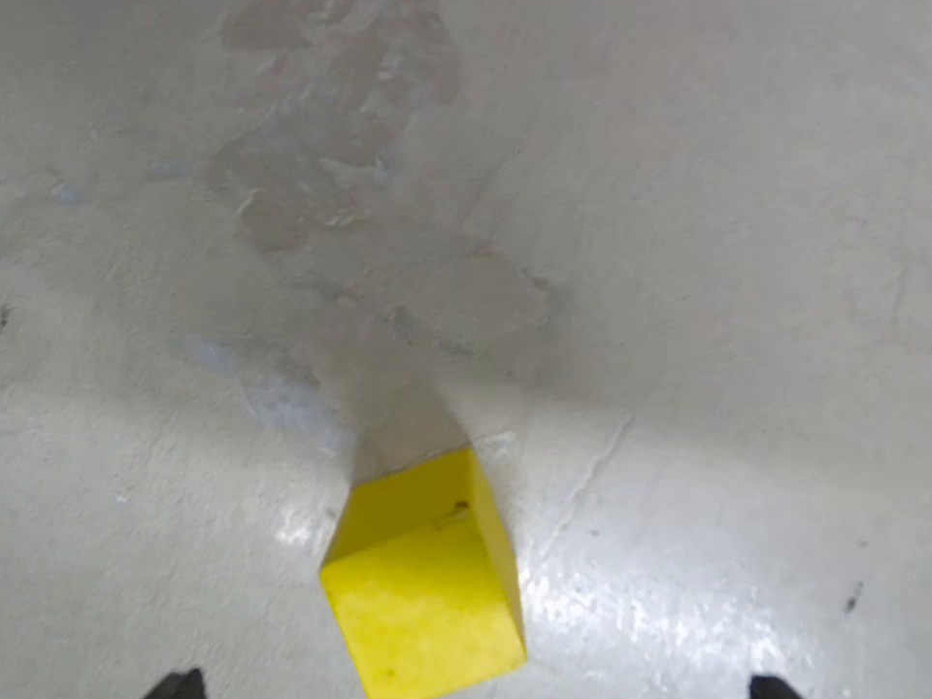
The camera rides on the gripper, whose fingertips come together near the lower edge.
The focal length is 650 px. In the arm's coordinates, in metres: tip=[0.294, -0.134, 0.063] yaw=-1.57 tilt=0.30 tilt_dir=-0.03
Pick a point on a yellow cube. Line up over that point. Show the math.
Yellow cube: at (422, 586)
Where the gripper would land: (468, 569)
Error right in the image ≈ -0.008 m
Error up in the image ≈ -0.003 m
Image right, in the arm's axes = (cos(yaw), sin(yaw)) = (cos(-1.57), sin(-1.57)) = (0.001, -1.000)
Image up, in the arm's axes = (-sin(yaw), cos(yaw)) = (1.000, 0.001)
Move = error right × image right + error up × image up = -0.008 × (0.001, -1.000) + (-0.003) × (1.000, 0.001) = (-0.003, 0.008) m
Target = tip + move = (0.294, -0.134) + (-0.003, 0.008) = (0.291, -0.126) m
Distance to move = √((-0.003)² + 0.008²) = 0.009 m
Already lined up (within 0.02 m)? 0.009 < 0.02, so yes
